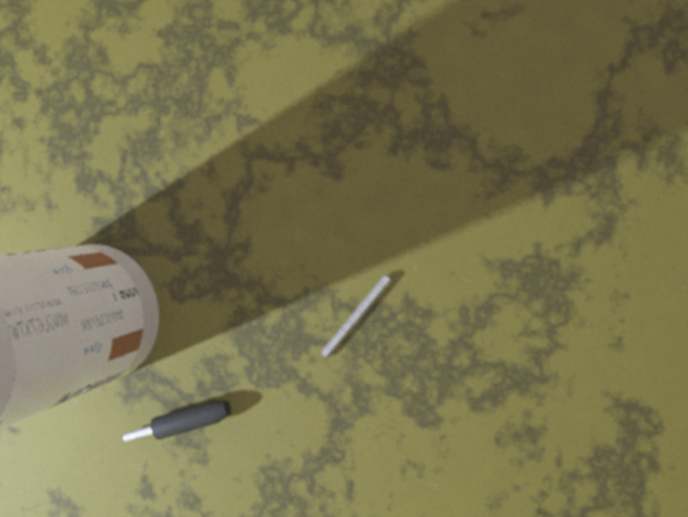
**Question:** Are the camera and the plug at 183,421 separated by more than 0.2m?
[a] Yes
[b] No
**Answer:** a

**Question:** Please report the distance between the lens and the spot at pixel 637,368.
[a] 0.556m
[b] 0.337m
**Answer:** b

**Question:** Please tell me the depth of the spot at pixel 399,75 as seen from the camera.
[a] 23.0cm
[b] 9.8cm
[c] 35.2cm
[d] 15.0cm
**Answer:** c

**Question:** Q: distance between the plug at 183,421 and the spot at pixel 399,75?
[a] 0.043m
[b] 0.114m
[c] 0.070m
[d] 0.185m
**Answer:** d

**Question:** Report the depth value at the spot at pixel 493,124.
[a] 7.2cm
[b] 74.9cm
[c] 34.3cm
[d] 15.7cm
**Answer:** c

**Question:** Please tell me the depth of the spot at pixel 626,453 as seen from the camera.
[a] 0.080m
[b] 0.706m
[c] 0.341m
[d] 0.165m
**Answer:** c

